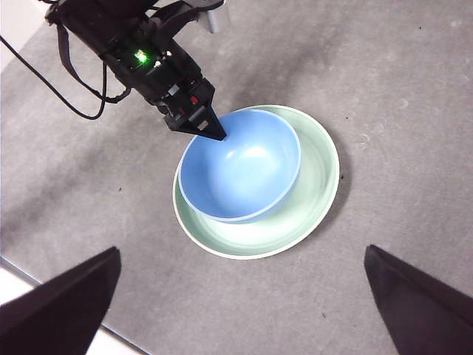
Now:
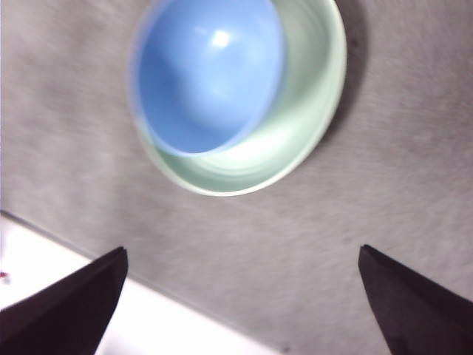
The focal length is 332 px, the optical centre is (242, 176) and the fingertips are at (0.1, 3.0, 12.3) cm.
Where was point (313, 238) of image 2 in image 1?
[296, 311]
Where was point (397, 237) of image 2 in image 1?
[362, 317]
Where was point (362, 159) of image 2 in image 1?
[341, 254]
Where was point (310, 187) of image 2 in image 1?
[299, 269]
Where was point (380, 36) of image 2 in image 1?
[359, 177]
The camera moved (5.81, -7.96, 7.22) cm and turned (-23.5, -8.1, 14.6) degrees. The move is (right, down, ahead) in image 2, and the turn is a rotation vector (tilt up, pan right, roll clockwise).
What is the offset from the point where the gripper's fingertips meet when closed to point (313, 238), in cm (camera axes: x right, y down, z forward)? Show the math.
In image 1: (296, 311)
Lens distortion: small
With the camera's turn undone = (296, 311) rotated by (23.5, 8.1, -14.6) degrees = (355, 148)
Disparity in y = 148 - 238 = -90 px
Pixels from centre = 148 - 176 = -28 px
Depth = (focal length * move down - pixels from centre * move ahead) / disparity = (332 * (-7.96) - (-28) * 7.22) / (-90) = (-2642.72 - (-202.16)) / (-90) = -2440.56 / (-90) = 27.1 cm
Right of the camera = (x - centre x) * depth / focal length = (313 - 242) * 27.1 / 332 = 5.8 cm
Down from the camera = (y - centre y) * depth / focal length = (238 - 176) * 27.1 / 332 = 5.1 cm
From the fingertips = (right, down, depth) - fingertips = (5.8, 5.1, 27.1) - (0.1, 3.0, 12.3) = (5.7, 2.1, 14.8) cm
Between the fingers? no
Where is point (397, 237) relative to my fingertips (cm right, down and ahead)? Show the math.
In image 1: (362, 317)
Lens distortion: small
With the camera's turn undone = (362, 317) rotated by (23.5, 8.1, -14.6) degrees = (423, 139)
Disparity in y = 139 - 237 = -98 px
Pixels from centre = 139 - 176 = -37 px
Depth = (focal length * move down - pixels from centre * move ahead) / disparity = (332 * (-7.96) - (-37) * 7.22) / (-98) = (-2642.72 - (-267.14)) / (-98) = -2375.58 / (-98) = 24.2 cm
Right of the camera = (x - centre x) * depth / focal length = (397 - 242) * 24.2 / 332 = 11.3 cm
Down from the camera = (y - centre y) * depth / focal length = (237 - 176) * 24.2 / 332 = 4.4 cm
From the fingertips = (right, down, depth) - fingertips = (11.3, 4.4, 24.2) - (0.1, 3.0, 12.3) = (11.2, 1.4, 11.9) cm
Between the fingers? no
